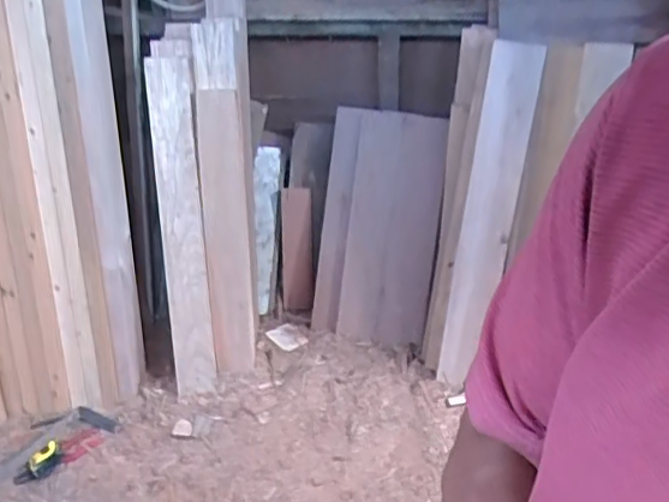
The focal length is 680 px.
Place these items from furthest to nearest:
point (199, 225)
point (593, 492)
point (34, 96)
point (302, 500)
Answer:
point (199, 225), point (302, 500), point (34, 96), point (593, 492)

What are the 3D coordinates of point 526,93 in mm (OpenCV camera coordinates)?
(405, -333, 1424)

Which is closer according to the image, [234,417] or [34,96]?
[34,96]

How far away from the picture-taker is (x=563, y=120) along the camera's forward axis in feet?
4.81

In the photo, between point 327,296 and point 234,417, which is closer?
point 234,417

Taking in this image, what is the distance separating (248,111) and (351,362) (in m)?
0.72

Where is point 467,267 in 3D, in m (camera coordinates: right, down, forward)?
(0.303, 0.037, 1.535)

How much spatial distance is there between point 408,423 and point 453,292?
31.4cm

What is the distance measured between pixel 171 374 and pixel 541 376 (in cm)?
146.8

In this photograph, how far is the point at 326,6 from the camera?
1.92 metres

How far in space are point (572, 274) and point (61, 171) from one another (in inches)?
49.88

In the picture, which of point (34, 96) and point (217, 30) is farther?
point (217, 30)

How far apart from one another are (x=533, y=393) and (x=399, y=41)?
156.7cm

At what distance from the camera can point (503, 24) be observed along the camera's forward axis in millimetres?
1514

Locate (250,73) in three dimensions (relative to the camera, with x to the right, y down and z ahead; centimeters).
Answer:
(-23.0, -48.6, 185.2)

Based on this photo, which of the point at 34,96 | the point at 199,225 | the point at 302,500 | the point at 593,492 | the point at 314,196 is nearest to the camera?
the point at 593,492

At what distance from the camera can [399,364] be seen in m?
1.70

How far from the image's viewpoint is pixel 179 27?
1.58 meters

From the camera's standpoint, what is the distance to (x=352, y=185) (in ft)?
5.81

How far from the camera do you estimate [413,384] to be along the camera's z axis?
1.61 meters

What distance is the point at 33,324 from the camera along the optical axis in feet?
4.91

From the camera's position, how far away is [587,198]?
0.27 meters

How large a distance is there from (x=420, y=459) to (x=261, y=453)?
0.35 meters
